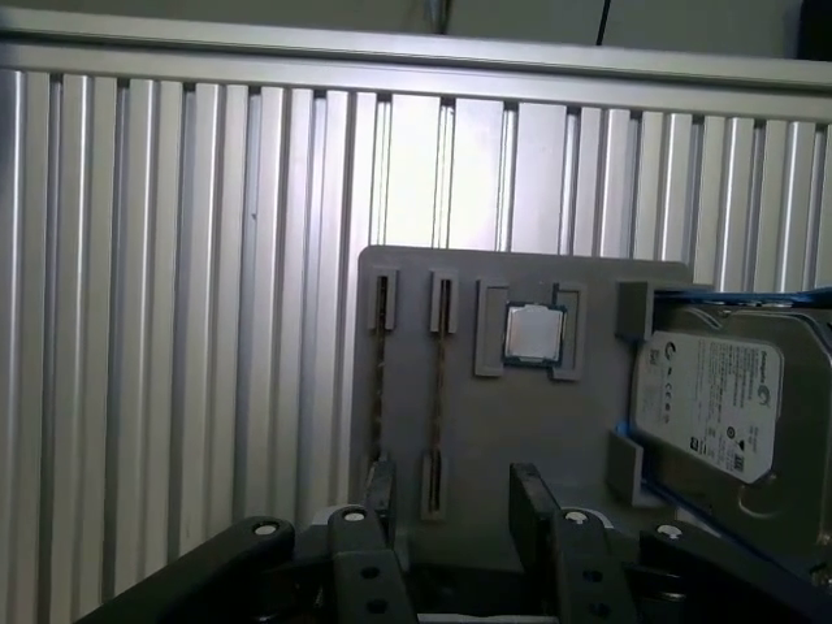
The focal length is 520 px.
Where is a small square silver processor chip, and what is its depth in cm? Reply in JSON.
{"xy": [533, 324], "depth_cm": 30.4}
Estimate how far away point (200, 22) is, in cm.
30.8
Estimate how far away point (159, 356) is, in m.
0.32
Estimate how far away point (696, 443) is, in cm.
24.6
